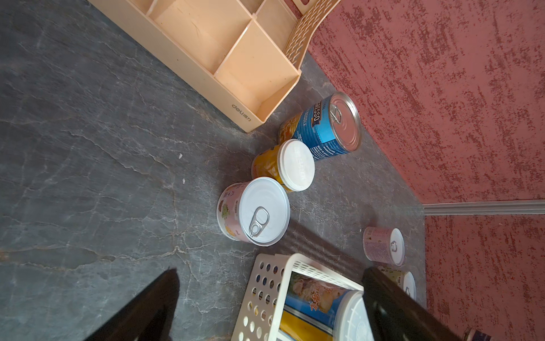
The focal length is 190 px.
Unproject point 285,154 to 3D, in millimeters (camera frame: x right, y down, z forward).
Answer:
(19, -18, 243)

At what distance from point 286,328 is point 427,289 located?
0.803 metres

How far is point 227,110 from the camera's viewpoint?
270 mm

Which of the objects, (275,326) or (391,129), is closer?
(275,326)

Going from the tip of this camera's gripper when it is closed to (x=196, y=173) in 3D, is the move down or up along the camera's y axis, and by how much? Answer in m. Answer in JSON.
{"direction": "up", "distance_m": 0.046}

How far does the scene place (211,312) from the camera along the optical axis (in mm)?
229

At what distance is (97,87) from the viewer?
19.7 cm

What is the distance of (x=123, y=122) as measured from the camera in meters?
0.206

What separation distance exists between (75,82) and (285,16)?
0.394 m

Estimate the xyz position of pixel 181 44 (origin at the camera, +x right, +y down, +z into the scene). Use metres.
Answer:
(-0.106, -0.140, 0.229)

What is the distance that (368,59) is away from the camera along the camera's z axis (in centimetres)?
45.3

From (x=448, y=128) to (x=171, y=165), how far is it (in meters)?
0.677

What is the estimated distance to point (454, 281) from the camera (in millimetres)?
668

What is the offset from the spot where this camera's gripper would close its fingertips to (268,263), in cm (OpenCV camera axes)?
(-0.2, 6.2, 14.9)

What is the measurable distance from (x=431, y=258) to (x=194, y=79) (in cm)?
98.0

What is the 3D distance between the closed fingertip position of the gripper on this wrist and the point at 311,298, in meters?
0.129

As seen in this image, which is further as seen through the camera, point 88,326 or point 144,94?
point 144,94

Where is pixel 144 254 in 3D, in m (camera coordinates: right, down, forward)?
(-0.130, 0.083, 0.199)

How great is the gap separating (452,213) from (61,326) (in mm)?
1084

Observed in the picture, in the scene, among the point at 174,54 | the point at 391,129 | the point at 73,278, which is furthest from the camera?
the point at 391,129

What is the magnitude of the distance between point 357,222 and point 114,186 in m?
0.466

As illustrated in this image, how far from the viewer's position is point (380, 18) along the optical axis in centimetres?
38.6

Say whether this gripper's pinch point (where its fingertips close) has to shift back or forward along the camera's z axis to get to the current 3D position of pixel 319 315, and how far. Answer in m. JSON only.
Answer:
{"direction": "forward", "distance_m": 0.085}

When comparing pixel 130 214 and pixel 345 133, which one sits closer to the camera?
pixel 130 214

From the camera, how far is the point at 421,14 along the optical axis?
360mm

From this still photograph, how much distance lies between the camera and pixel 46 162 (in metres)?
0.167

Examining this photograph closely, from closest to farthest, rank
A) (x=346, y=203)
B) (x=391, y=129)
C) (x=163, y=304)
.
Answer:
(x=163, y=304), (x=346, y=203), (x=391, y=129)
